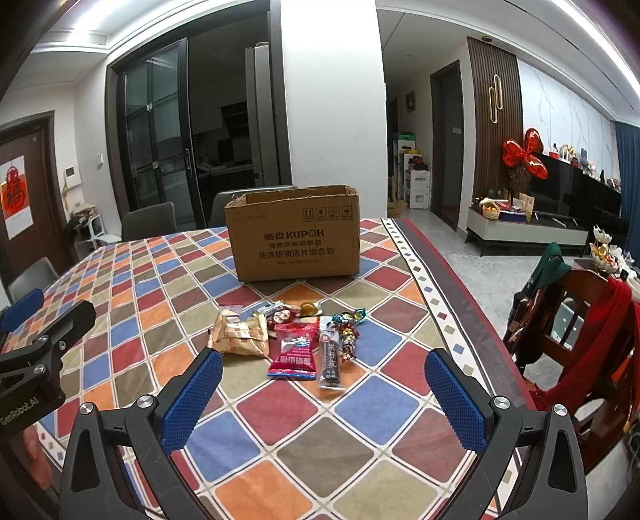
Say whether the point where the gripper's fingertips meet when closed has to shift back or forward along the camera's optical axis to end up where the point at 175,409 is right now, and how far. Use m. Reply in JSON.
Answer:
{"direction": "back", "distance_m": 0.068}

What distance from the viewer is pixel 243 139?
314.9 centimetres

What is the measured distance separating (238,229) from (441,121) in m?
3.44

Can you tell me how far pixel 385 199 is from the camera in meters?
1.47

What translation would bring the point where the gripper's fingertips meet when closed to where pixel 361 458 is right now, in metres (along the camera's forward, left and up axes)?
(0.049, -0.033, -0.130)

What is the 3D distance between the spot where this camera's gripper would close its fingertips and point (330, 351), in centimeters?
16.1

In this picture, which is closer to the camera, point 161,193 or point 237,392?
point 237,392

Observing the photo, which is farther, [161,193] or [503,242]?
[503,242]

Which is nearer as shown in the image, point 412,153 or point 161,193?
point 161,193

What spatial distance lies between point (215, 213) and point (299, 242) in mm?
621

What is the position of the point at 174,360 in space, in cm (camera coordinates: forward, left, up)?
(28.7, 21.1, -12.0)

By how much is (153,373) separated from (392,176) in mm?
4038

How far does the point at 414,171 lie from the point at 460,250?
160.4cm

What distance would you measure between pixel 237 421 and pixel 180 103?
6.290ft

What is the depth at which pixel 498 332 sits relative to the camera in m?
1.19

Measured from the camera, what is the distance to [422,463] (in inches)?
6.43

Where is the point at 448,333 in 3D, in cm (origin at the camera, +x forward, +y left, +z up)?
(30.4, -17.2, -8.0)

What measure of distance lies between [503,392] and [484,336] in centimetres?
9.5

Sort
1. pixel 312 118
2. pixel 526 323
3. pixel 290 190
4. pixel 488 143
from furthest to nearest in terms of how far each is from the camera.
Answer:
pixel 488 143
pixel 312 118
pixel 290 190
pixel 526 323

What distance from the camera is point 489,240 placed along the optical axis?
6.244 ft

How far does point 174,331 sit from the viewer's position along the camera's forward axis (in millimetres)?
342

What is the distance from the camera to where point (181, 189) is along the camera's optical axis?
1.56 metres

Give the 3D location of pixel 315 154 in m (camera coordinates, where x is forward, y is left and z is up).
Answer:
(1.341, 0.054, 0.721)

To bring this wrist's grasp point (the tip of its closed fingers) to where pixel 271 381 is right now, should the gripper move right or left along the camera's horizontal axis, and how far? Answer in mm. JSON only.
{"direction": "left", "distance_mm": 62}

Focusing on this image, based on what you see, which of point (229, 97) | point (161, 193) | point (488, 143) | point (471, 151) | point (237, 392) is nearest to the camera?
point (237, 392)

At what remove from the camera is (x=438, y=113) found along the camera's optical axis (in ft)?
8.36

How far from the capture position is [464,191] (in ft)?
7.38
